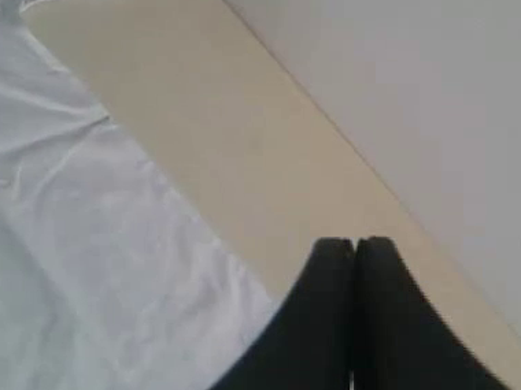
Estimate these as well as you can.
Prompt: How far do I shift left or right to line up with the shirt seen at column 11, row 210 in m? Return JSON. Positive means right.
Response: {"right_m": -0.21}

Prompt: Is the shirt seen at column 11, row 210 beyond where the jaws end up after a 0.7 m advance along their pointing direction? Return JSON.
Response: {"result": false}

